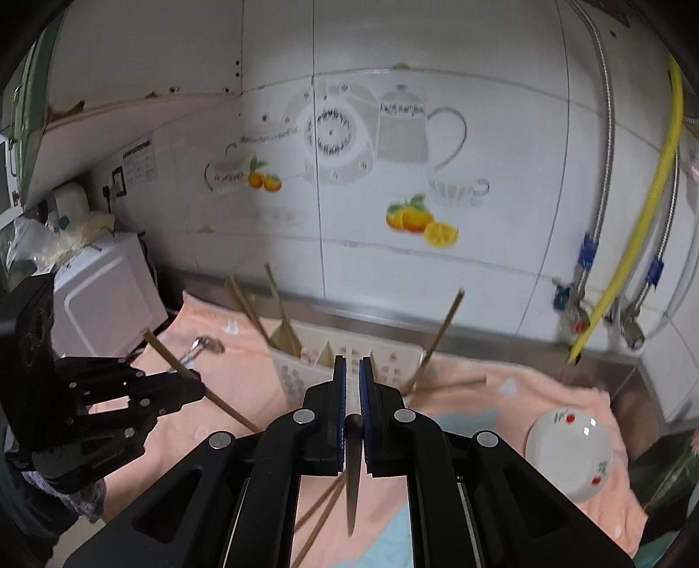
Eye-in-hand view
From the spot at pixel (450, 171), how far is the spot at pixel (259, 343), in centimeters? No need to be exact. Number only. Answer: 45
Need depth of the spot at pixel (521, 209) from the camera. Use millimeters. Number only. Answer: 277
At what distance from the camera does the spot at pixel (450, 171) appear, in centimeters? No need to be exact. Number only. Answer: 29
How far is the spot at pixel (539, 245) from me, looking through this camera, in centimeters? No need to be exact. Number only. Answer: 29
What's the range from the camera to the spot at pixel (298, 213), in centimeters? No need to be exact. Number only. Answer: 40
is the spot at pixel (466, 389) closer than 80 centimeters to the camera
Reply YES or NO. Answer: YES
